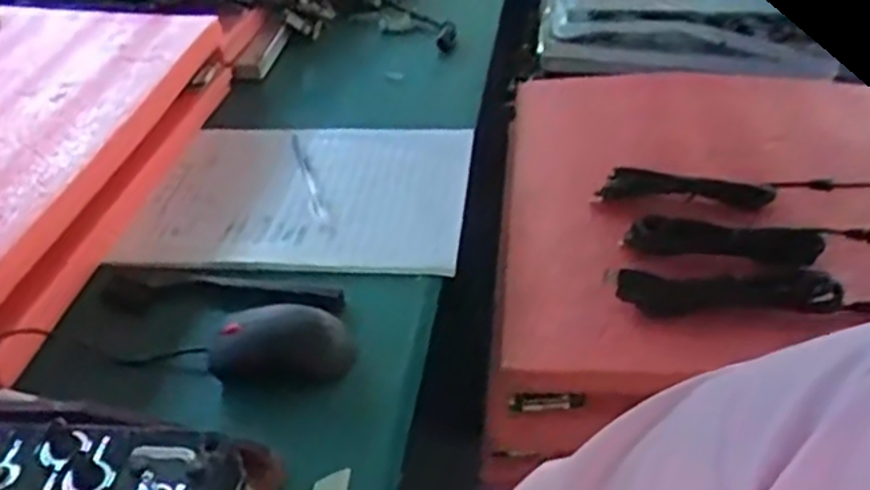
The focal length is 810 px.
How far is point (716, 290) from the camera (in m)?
0.594
